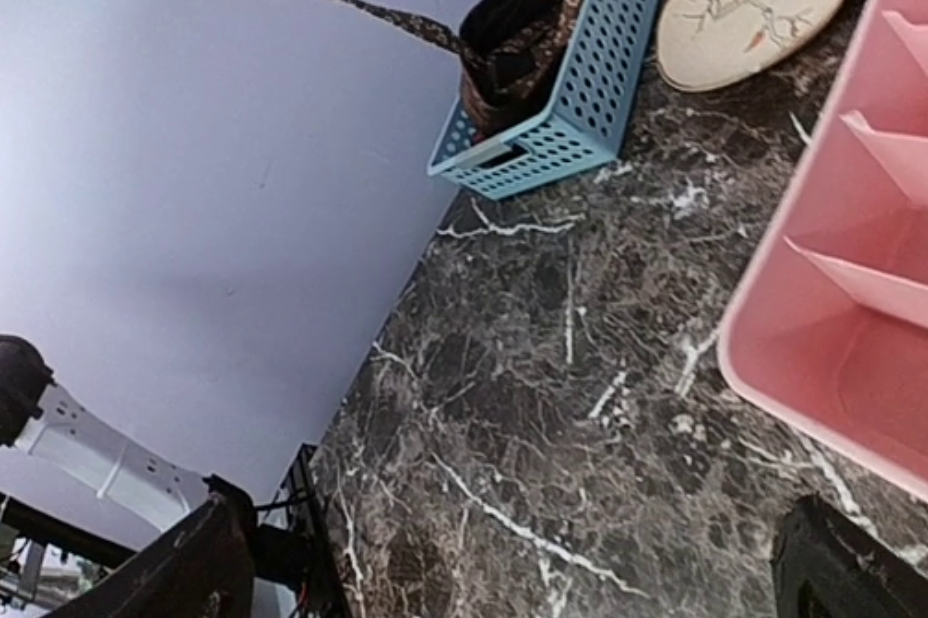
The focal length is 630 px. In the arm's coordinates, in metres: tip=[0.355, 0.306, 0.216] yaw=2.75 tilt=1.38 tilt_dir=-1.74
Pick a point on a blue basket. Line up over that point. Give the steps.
Blue basket: at (574, 137)
Where the gripper would land: (910, 604)
Error right in the picture: about -0.110 m
Error up in the picture: about 0.385 m
Picture right, in the arm's axes = (cos(yaw), sin(yaw)) = (cos(2.75), sin(2.75)) = (-0.924, 0.382)
Picture up, in the arm's axes = (-sin(yaw), cos(yaw)) = (-0.382, -0.924)
Move = error right * picture right + error up * picture up = -0.110 * (-0.924, 0.382) + 0.385 * (-0.382, -0.924) = (-0.045, -0.398) m
Target = tip + move = (0.355, 0.306) + (-0.045, -0.398) = (0.310, -0.092) m
Distance to move = sqrt((-0.045)^2 + (-0.398)^2) = 0.401 m
Already lined up (within 0.02 m)? 0.401 >= 0.02, so no
